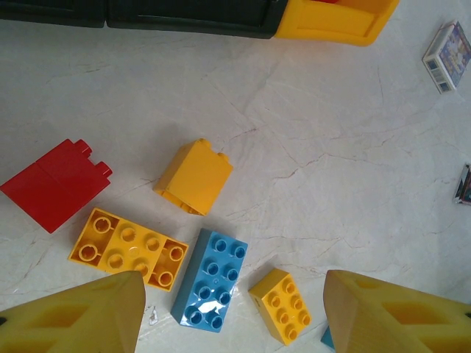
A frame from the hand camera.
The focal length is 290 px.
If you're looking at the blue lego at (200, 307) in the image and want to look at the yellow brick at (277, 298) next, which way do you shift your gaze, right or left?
right
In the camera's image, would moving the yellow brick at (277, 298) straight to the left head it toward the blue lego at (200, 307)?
yes
